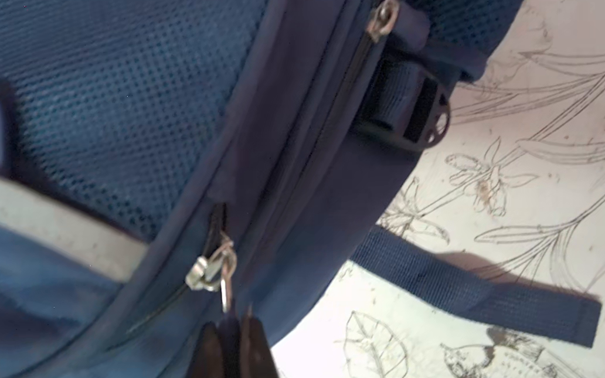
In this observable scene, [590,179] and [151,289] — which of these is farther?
[590,179]

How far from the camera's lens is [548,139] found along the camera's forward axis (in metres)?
0.239

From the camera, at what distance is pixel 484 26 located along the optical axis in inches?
6.14

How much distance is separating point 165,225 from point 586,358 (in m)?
0.258

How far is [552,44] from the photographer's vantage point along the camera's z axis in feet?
0.758

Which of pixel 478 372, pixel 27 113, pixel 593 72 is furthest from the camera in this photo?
pixel 478 372

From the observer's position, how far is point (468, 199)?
0.791ft

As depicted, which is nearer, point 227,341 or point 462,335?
point 227,341

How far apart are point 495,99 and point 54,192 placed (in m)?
0.224

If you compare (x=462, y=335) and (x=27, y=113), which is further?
(x=462, y=335)

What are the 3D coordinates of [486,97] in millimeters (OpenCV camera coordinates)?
(97, -49, 233)

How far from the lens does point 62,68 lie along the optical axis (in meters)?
0.081

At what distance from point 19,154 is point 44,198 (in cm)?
1.2

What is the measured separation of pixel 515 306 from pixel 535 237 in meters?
0.037

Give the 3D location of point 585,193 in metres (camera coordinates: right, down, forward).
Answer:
(0.146, -0.002, 0.245)

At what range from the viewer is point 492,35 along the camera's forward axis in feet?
0.523

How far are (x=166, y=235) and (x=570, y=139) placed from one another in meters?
0.232

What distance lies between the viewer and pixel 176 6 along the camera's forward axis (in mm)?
84

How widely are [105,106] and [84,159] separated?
0.47 inches

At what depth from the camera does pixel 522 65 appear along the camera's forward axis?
0.232 metres

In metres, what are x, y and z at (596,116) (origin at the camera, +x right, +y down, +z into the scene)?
(0.152, -0.039, 0.239)

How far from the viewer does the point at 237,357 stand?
88 mm

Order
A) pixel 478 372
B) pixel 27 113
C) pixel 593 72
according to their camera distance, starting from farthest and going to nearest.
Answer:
1. pixel 478 372
2. pixel 593 72
3. pixel 27 113
